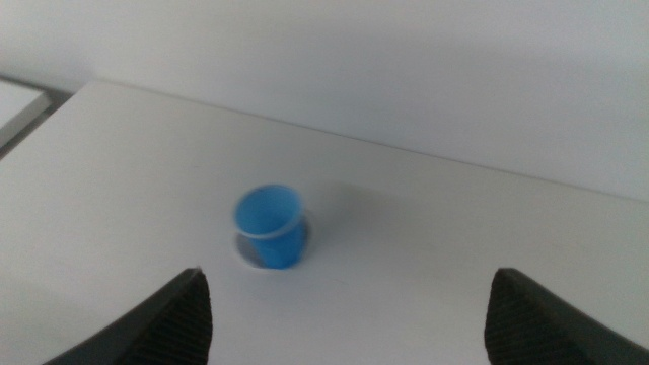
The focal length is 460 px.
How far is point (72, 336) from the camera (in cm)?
48.8
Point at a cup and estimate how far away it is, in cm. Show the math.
Position in the image: (269, 222)
Edge pixels: (266, 186), (273, 268)
Span in the image = √((273 − 266)² + (268 − 186)²) = 82 px
Actual span ≈ 9.2 cm
Distance = focal length × actual span / span in the image = 460 × 9.2 / 82 = 51.6 cm
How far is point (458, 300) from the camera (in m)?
0.476
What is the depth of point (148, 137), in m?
0.701
